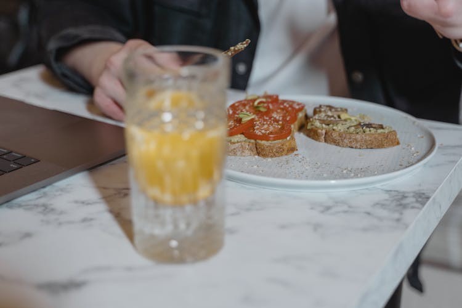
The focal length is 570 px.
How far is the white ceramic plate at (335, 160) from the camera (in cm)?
85.5
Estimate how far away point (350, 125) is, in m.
0.938
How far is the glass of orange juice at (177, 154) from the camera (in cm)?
57.9
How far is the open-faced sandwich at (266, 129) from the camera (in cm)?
93.3
